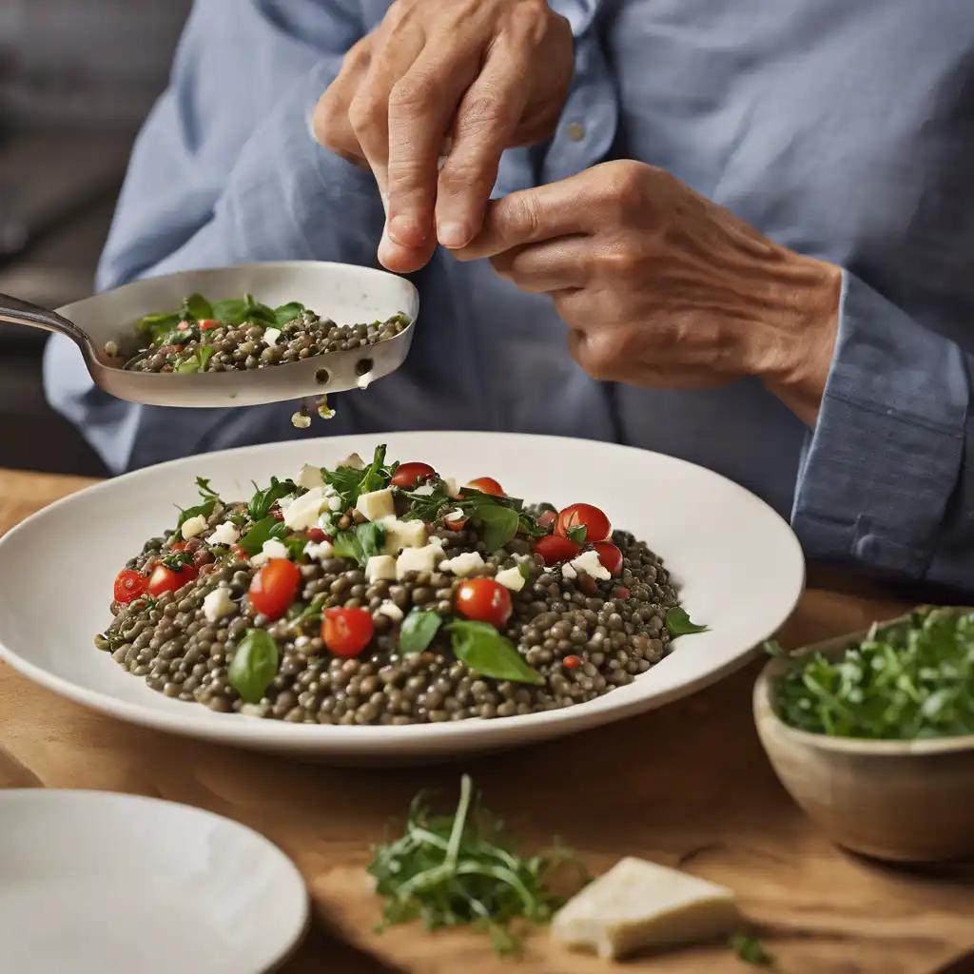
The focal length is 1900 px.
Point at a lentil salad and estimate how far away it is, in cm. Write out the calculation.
Pixel: (388, 602)
Edge pixels: (115, 602), (675, 602)
Apparent size = 675 - 115 = 560 px
Physical size: about 20.3 cm
Depth = focal length * physical size / apparent size = 1900 * 20.3 / 560 = 68.9 cm
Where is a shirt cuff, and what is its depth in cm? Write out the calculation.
Pixel: (883, 440)
Edge pixels: (867, 566), (897, 309)
Apparent size = sqrt((897 - 867)^2 + (566 - 309)^2) = 259 px
Physical size: about 11.4 cm
Depth = focal length * physical size / apparent size = 1900 * 11.4 / 259 = 83.6 cm
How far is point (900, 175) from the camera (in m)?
0.886
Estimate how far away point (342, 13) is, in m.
1.059
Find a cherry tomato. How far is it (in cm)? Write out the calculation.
Pixel: (484, 601)
Edge pixels: (457, 590), (511, 613)
Apparent size = sqrt((511 - 457)^2 + (613 - 590)^2) = 59 px
Physical size: about 2.1 cm
Depth = focal length * physical size / apparent size = 1900 * 2.1 / 59 = 67.6 cm
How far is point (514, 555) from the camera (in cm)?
71.3
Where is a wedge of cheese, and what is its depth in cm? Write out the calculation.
Pixel: (645, 910)
Edge pixels: (552, 923), (736, 905)
Apparent size = sqrt((736 - 552)^2 + (923 - 905)^2) = 185 px
Physical size: about 5.6 cm
Depth = focal length * physical size / apparent size = 1900 * 5.6 / 185 = 57.5 cm
